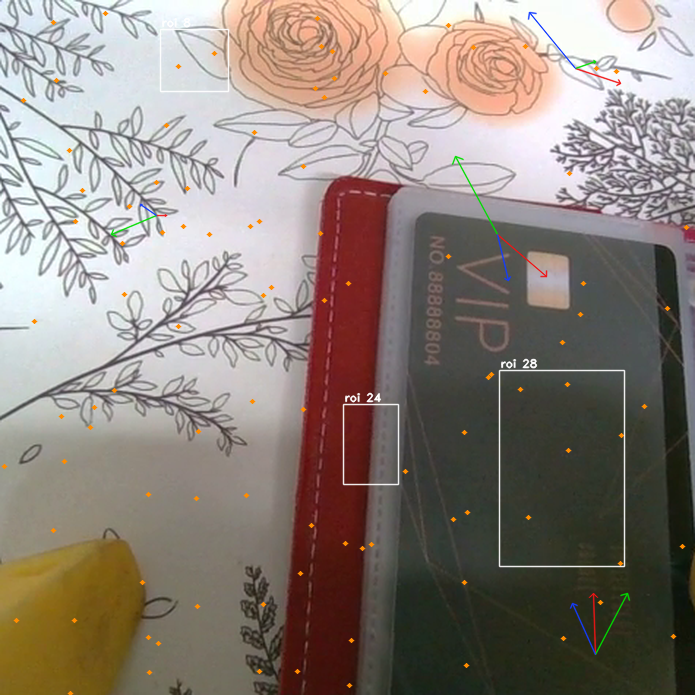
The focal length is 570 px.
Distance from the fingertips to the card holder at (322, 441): 0.025 metres.
